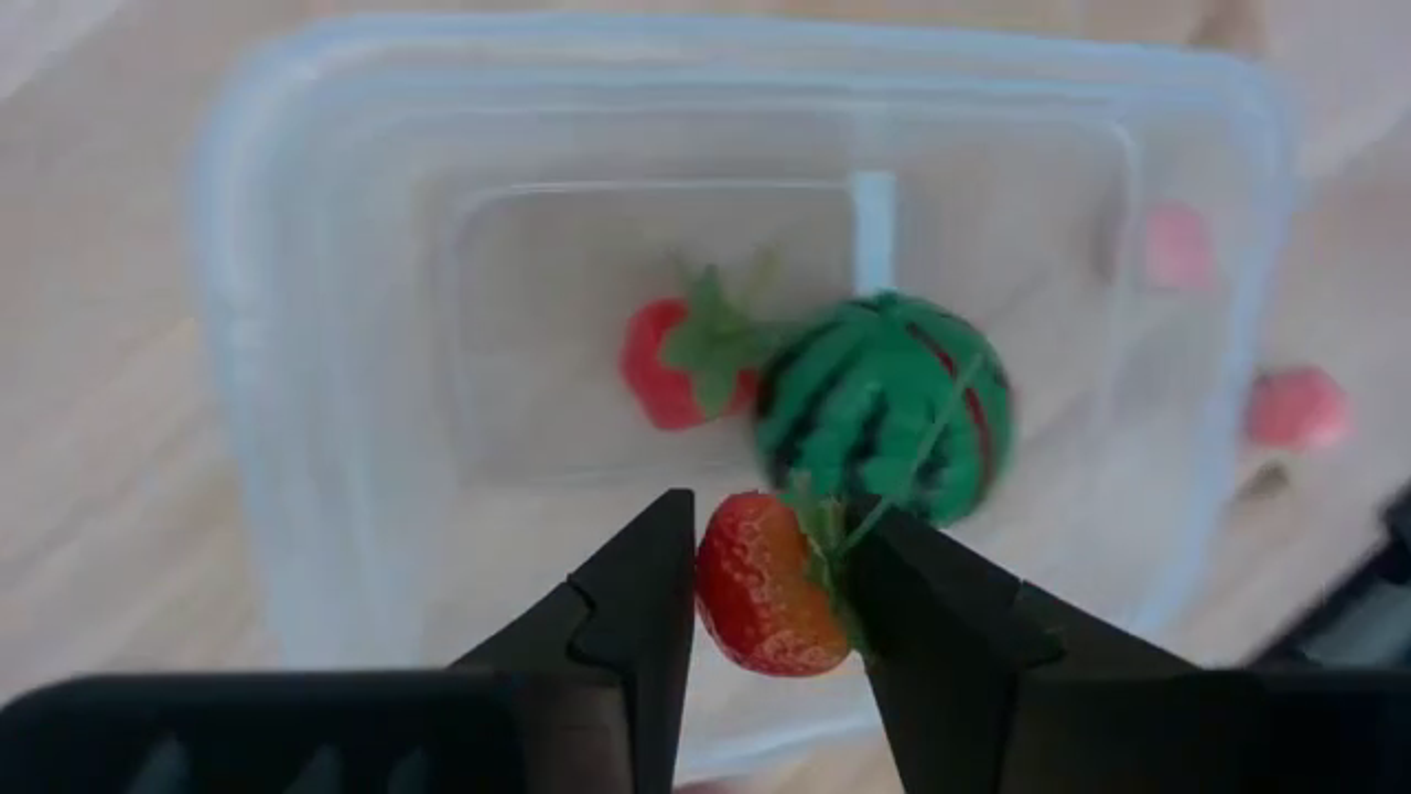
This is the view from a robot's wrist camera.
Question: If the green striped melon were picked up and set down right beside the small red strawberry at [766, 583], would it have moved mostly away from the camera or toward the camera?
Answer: Toward the camera.

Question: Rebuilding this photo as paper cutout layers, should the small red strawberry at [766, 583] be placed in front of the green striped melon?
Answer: Yes.

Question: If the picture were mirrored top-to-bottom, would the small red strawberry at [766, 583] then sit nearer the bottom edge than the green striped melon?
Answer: No.

